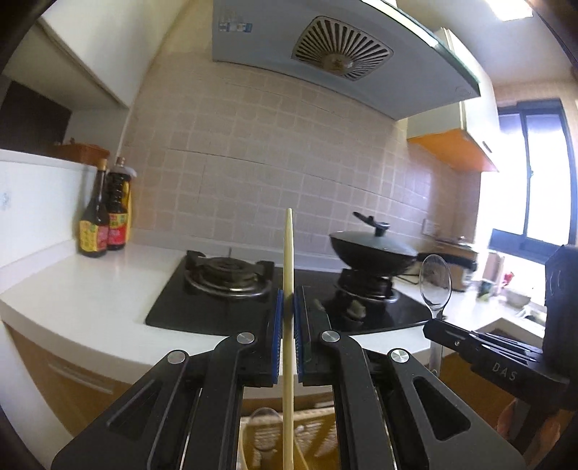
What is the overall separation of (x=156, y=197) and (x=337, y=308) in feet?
2.29

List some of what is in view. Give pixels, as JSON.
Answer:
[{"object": "clear spoon bowl", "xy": [264, 416]}, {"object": "pale wooden chopstick", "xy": [287, 289]}]

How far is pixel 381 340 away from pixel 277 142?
729 mm

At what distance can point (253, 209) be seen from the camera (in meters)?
0.81

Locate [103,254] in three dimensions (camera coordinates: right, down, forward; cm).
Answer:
(-54.0, 4.3, 48.1)

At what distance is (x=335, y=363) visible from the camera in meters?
0.07

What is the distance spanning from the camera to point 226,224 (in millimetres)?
787

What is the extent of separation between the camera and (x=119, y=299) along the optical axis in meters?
0.32

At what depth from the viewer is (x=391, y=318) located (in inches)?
18.79

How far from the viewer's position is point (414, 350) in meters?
0.34

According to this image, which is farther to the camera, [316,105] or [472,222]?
[472,222]

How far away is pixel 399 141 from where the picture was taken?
93.7 cm

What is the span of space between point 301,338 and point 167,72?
1.00 m

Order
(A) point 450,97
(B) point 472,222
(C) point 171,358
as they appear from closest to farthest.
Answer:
(C) point 171,358
(A) point 450,97
(B) point 472,222

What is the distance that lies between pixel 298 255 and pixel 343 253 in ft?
0.91

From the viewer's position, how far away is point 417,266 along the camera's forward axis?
1.07 meters

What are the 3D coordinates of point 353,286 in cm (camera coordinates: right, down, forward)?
(19.6, 14.2, 64.3)

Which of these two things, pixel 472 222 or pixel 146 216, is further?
pixel 472 222
